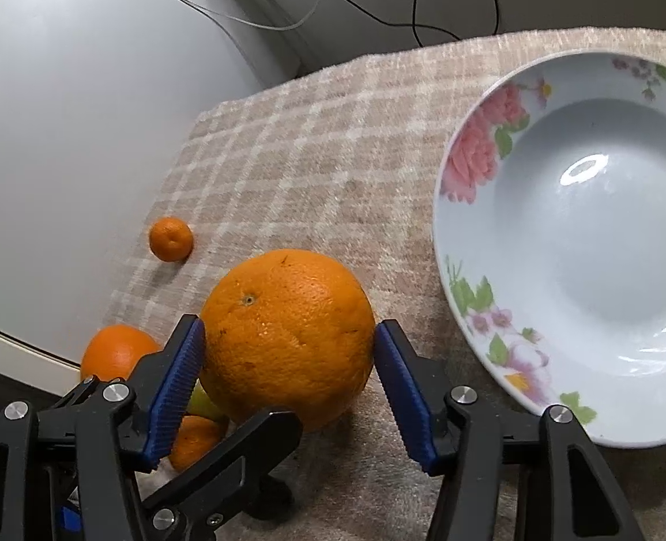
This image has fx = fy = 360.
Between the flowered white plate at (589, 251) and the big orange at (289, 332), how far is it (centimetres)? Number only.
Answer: 12.9
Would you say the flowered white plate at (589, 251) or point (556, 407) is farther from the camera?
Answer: flowered white plate at (589, 251)
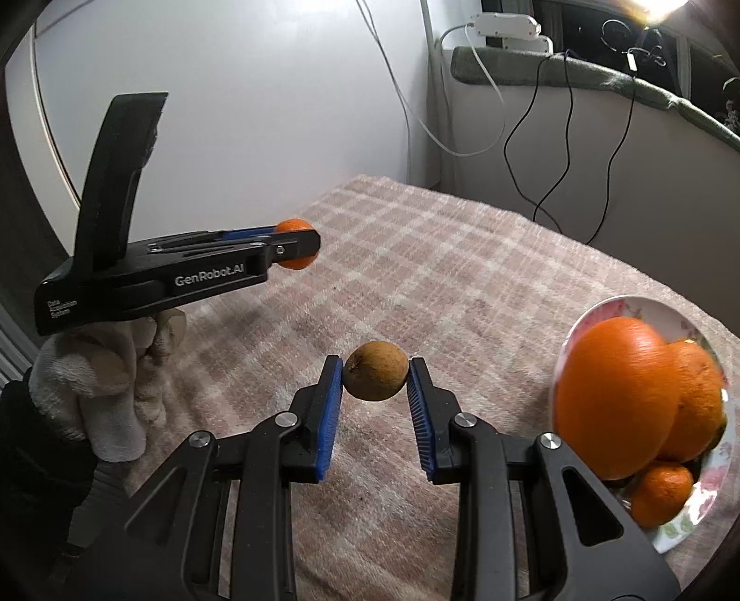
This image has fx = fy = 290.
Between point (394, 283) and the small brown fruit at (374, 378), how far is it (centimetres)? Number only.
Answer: 14.2
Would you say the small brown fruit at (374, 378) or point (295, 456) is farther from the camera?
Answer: small brown fruit at (374, 378)
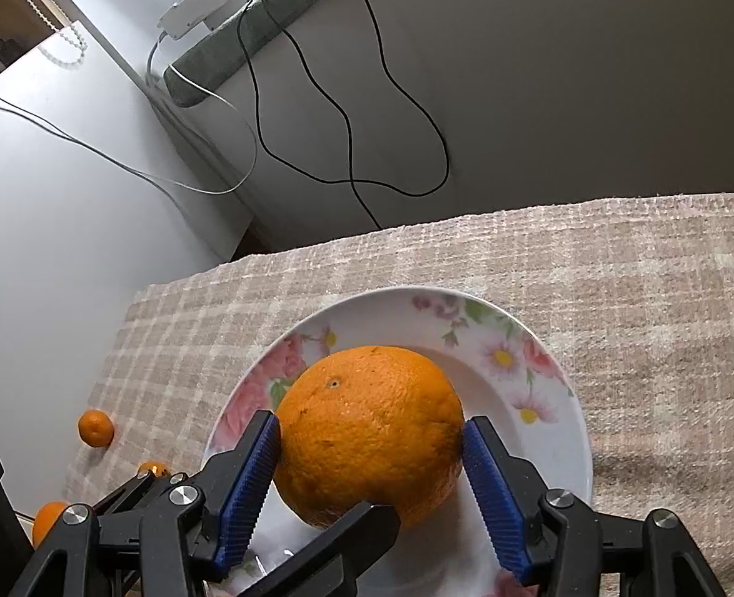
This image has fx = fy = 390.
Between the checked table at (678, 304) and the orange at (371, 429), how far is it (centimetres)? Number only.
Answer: 15.1
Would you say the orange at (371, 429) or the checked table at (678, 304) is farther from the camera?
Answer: checked table
